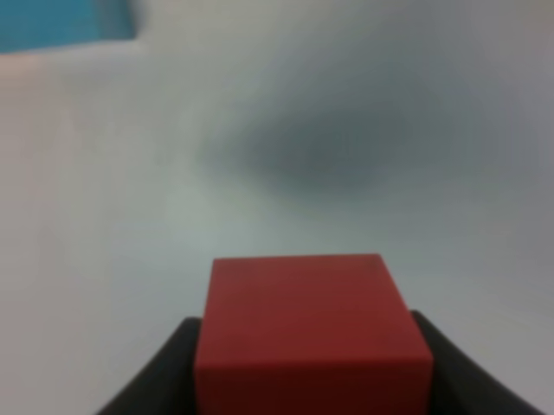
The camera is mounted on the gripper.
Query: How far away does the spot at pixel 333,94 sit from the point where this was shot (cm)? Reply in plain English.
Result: From where the picture was taken, the spot at pixel 333,94 is about 21.0 centimetres away.
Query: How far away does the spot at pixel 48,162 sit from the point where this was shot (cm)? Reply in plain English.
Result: From where the picture was taken, the spot at pixel 48,162 is about 22.2 centimetres away.
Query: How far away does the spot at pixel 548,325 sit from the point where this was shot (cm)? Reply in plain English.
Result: From where the picture was taken, the spot at pixel 548,325 is about 23.3 centimetres away.
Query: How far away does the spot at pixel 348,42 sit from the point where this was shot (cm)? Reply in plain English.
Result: From where the picture was taken, the spot at pixel 348,42 is about 20.4 centimetres away.
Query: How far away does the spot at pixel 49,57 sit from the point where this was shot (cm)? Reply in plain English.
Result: From where the picture was taken, the spot at pixel 49,57 is about 21.0 centimetres away.
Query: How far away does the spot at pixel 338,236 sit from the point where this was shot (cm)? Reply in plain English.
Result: From where the picture was taken, the spot at pixel 338,236 is about 22.5 centimetres away.
